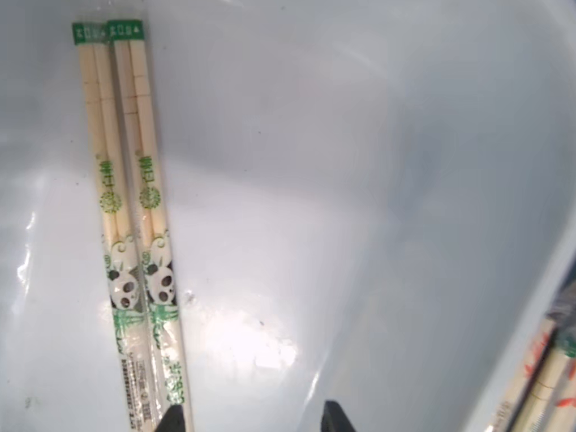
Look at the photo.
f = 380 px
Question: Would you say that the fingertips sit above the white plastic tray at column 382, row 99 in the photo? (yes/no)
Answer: No.

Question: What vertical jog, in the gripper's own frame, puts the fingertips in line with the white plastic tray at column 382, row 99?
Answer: Move 49 mm up.

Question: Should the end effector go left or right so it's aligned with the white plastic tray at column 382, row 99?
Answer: Hmm, right.

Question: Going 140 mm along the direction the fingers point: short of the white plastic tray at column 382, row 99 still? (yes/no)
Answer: no

